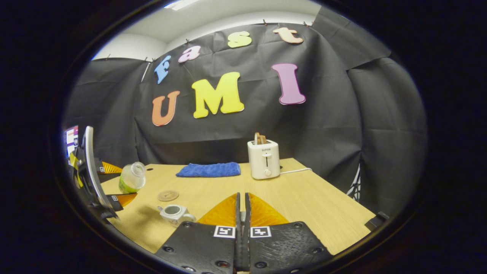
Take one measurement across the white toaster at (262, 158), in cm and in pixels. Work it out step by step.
Actual size ≈ 12.5 cm
Edges: (249, 160), (279, 157)
Size in the image = √((279 - 249)² + (160 - 157)²) = 30 px
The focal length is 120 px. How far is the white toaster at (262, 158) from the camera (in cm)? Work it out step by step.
Depth = focal length · actual size / size in the image = 120 · 12.5 / 30 = 50.0 cm
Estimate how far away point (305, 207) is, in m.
0.25
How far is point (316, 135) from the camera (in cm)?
62.2
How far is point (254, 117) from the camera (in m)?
0.69
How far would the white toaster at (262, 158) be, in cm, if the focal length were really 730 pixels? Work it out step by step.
Depth = focal length · actual size / size in the image = 730 · 12.5 / 30 = 304.2 cm
